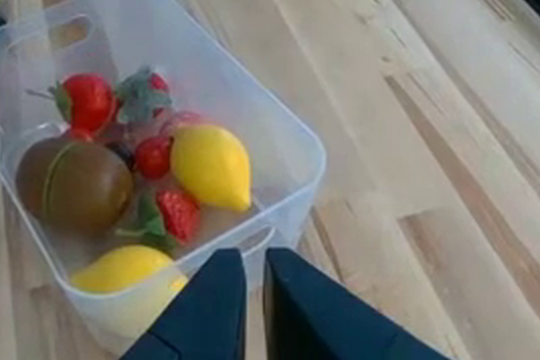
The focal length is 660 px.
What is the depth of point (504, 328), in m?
0.341
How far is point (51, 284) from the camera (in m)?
0.369
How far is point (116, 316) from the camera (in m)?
0.282
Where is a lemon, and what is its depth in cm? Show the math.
Position in the image: (209, 152)
Edge pixels: (170, 167), (249, 167)
Apparent size = 249 − 170 = 79 px
Actual size ≈ 4.1 cm
Depth = focal length × actual size / apparent size = 660 × 4.1 / 79 = 34.3 cm
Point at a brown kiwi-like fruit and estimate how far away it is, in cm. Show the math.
Position in the image: (73, 181)
Edge pixels: (52, 226), (93, 144)
Apparent size = √((93 − 52)² + (226 − 144)²) = 92 px
Actual size ≈ 4.9 cm
Depth = focal length × actual size / apparent size = 660 × 4.9 / 92 = 35.2 cm
